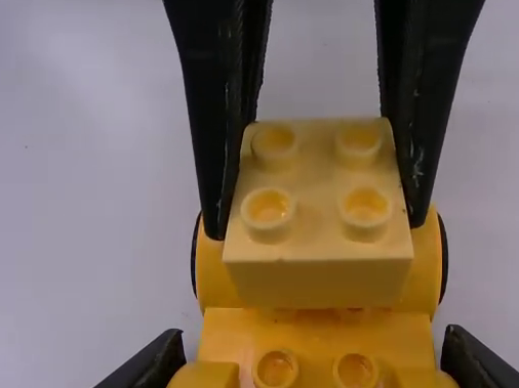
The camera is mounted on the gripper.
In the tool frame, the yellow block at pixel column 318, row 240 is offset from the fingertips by 0 cm to the right, 4 cm up and 1 cm back.
